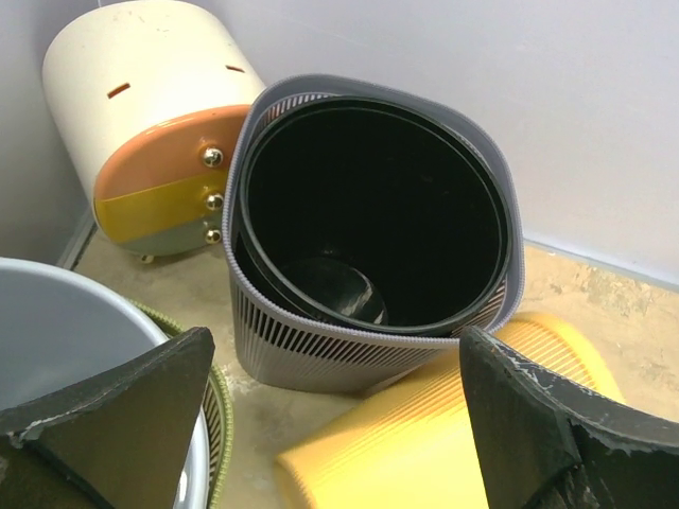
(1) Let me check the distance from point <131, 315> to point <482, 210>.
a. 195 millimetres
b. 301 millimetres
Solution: b. 301 millimetres
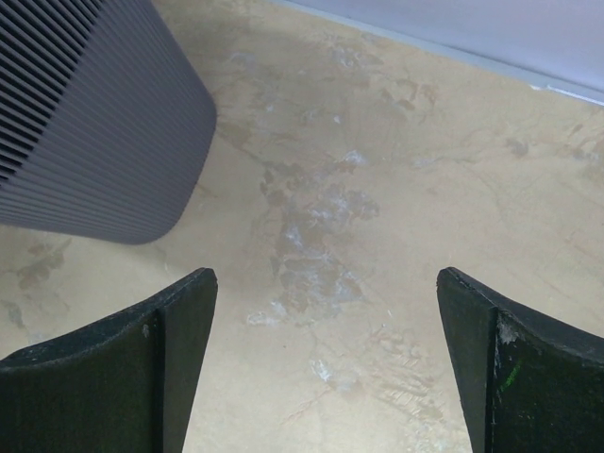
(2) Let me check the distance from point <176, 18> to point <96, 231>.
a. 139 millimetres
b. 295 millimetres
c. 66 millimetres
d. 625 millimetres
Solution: b. 295 millimetres
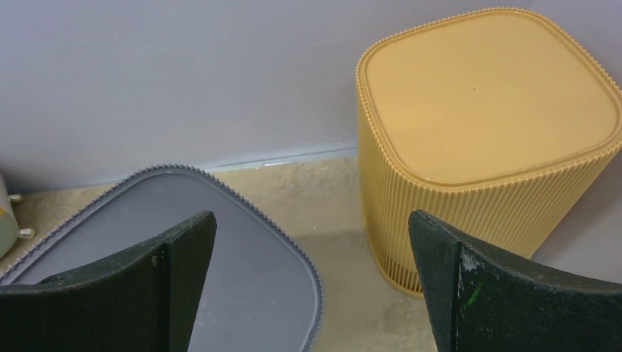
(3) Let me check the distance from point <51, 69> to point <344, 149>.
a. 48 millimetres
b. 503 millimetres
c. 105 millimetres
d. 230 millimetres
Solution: b. 503 millimetres
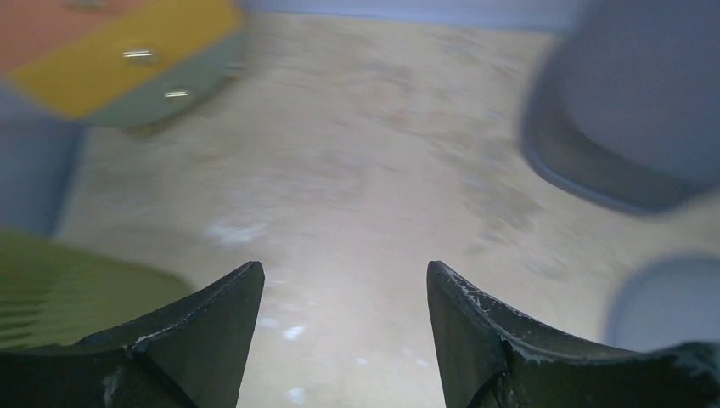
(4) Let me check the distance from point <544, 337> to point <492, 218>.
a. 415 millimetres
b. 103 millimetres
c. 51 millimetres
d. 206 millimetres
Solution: a. 415 millimetres
